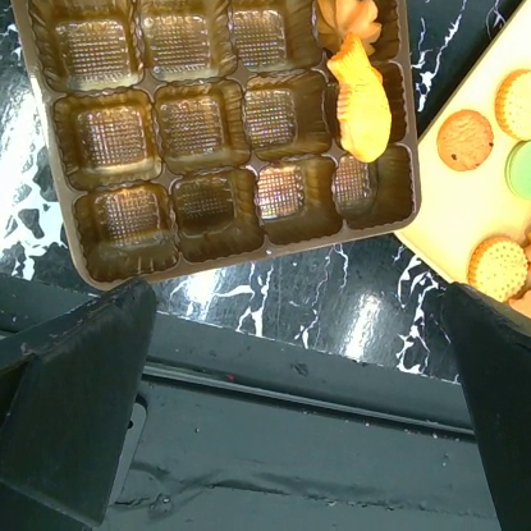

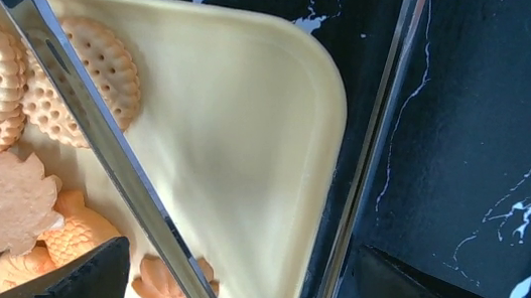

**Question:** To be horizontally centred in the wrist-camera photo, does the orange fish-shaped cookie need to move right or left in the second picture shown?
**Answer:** right

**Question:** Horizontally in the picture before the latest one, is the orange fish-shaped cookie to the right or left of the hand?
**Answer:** right

